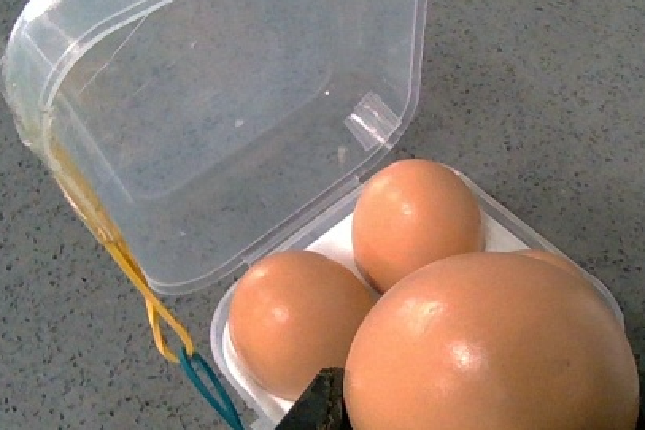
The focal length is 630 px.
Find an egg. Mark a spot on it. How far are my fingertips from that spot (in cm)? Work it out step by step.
Where the fingertips would meet: at (465, 389), depth: about 10.0 cm
Egg: at (490, 373), depth: about 7.9 cm
Forward = object depth - fingertip depth = 7.9 - 10.0 = -2.1 cm
Right of the fingertips: about 0.1 cm
Down from the fingertips: about -0.7 cm
Straight-line distance = sqrt(forward^2 + right^2 + down^2) = sqrt((-2.1)^2 + 0.1^2 + (-0.7)^2) = 2.2 cm
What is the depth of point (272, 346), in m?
0.168
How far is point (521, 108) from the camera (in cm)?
28.6
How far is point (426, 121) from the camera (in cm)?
28.4
